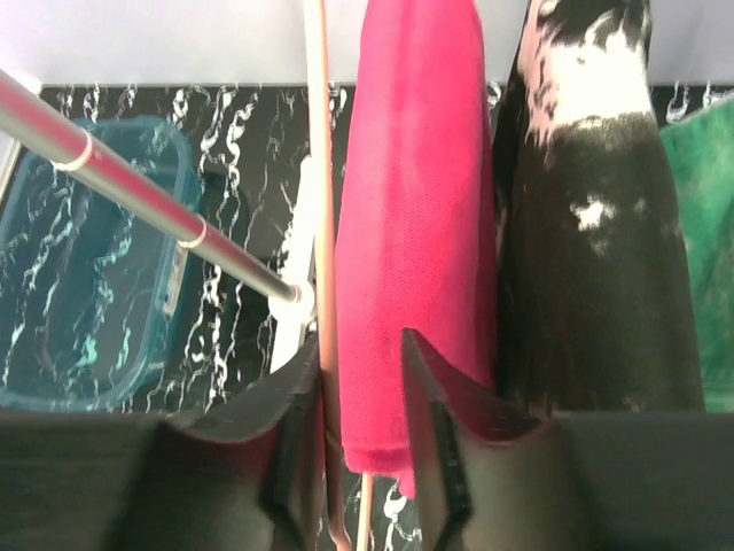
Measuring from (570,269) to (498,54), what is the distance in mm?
455

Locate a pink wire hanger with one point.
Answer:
[322, 172]

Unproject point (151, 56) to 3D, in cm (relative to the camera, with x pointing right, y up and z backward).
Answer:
(-31.1, 31.6, -62.9)

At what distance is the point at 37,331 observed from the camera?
2.024 feet

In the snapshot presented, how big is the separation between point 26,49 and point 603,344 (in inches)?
33.66

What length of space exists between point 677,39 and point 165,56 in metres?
0.64

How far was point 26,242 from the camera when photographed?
26.00 inches

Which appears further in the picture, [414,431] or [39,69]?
[39,69]

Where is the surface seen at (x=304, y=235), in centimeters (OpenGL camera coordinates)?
(-8.3, 5.5, -55.5)

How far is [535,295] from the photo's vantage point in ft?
0.61

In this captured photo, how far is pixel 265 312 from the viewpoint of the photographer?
22.04 inches

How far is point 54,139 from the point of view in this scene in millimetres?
194

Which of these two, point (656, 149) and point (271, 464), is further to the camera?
point (656, 149)

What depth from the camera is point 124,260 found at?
0.62 metres

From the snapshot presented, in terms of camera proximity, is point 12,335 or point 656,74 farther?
point 12,335

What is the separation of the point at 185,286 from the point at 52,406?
0.749 ft

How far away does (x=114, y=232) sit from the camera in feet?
2.08

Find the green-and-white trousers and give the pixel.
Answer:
[700, 230]

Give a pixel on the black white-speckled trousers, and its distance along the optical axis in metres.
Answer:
(596,230), 0.168 metres

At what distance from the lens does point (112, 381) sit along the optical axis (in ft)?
1.89

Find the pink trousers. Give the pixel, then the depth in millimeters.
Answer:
(419, 207), 190 millimeters
